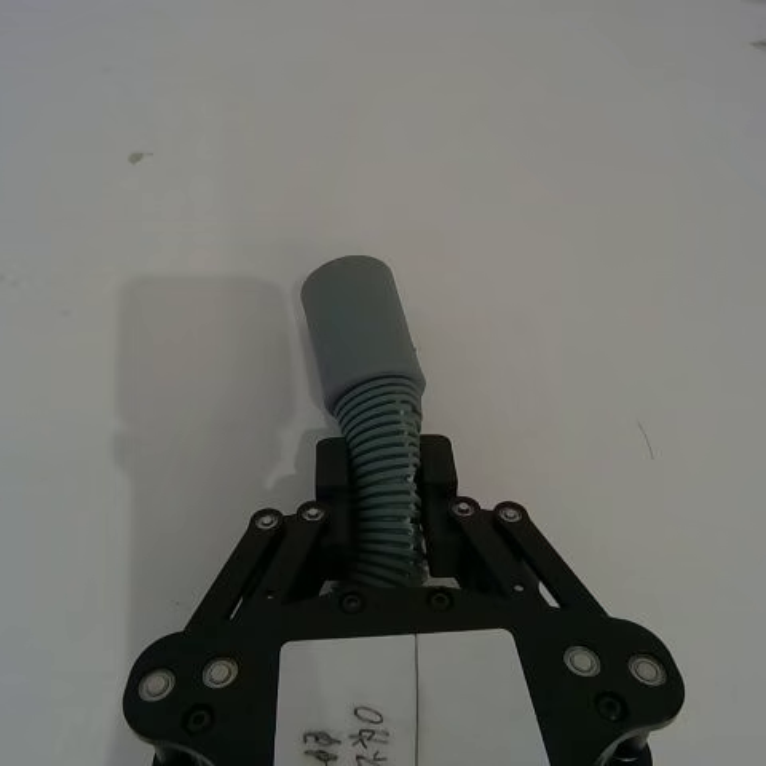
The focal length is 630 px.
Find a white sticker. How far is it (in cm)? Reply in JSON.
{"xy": [398, 691], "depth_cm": 9.9}
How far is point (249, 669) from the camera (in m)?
0.10
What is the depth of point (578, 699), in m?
0.10
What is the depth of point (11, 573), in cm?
16.3
